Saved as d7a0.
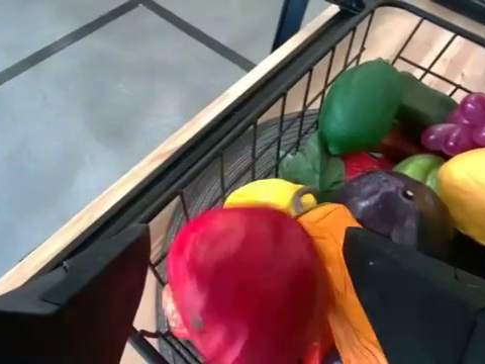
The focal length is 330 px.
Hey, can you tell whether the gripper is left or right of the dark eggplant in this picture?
Left.

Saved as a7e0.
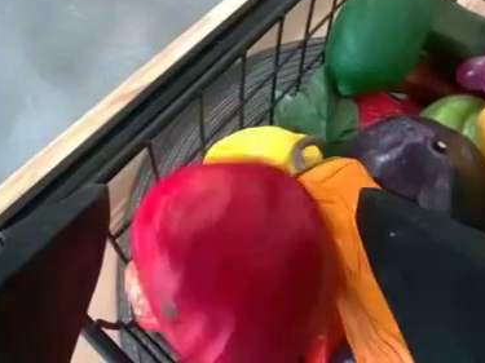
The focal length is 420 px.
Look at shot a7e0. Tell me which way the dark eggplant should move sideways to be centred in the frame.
Left.

